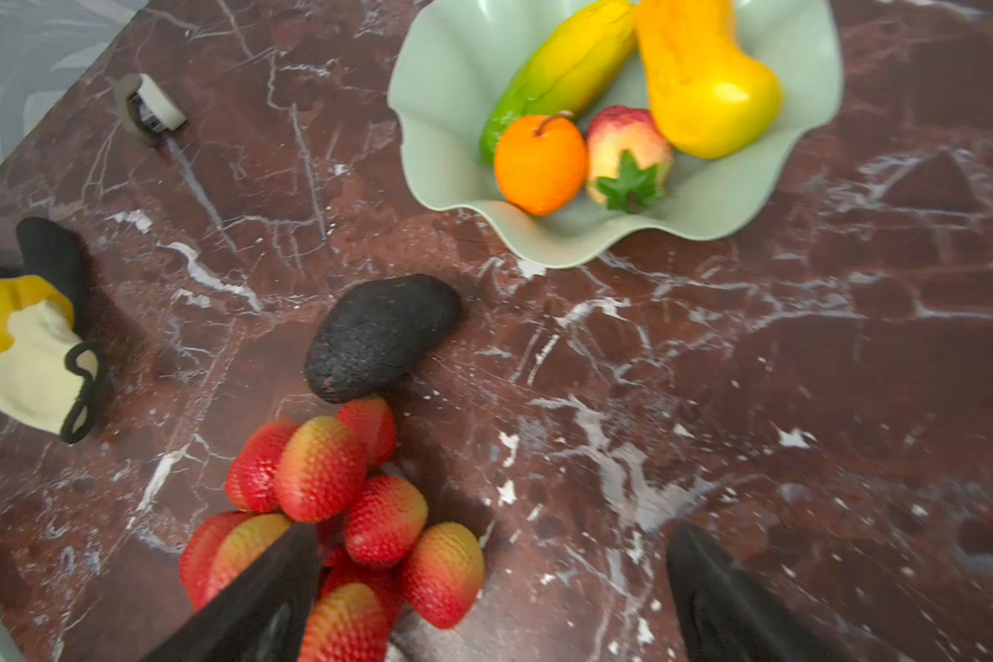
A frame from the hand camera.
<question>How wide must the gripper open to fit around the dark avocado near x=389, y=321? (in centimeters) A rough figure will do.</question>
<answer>The width of the dark avocado near x=389, y=321 is 5 cm.</answer>
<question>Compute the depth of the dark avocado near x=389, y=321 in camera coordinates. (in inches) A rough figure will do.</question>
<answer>Looking through the camera, the dark avocado near x=389, y=321 is about 8 in away.</answer>
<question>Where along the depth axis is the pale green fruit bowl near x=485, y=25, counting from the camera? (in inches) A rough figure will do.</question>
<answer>The estimated depth of the pale green fruit bowl near x=485, y=25 from the camera is 10 in.</answer>
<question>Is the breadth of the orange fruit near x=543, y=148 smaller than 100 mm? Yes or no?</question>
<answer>yes</answer>
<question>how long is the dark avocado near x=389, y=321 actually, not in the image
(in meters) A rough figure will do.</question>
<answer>The maximum extent of the dark avocado near x=389, y=321 is roughly 0.08 m.</answer>
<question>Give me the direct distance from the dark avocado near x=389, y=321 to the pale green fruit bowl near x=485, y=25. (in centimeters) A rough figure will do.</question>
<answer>From the dark avocado near x=389, y=321 to the pale green fruit bowl near x=485, y=25 it is 20 cm.</answer>
